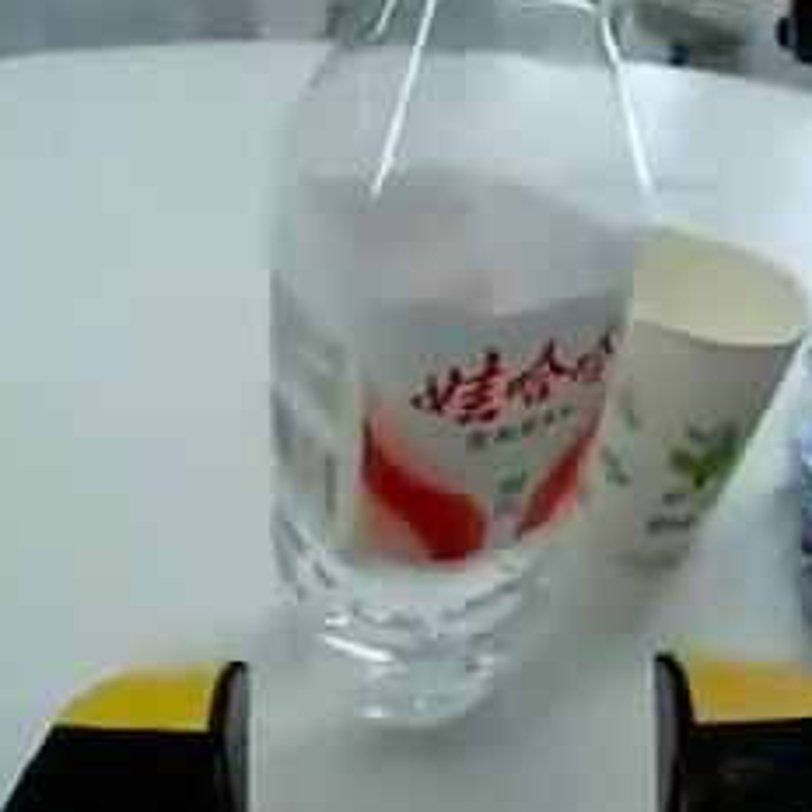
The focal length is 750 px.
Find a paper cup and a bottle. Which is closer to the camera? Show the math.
Paper cup: at (659, 432), depth: about 17.7 cm
Bottle: at (460, 176), depth: about 9.0 cm
Comparison: 9.0 < 17.7
Closer: bottle
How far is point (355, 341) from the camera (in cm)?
10.1
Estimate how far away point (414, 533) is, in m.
0.116
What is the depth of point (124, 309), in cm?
29.8
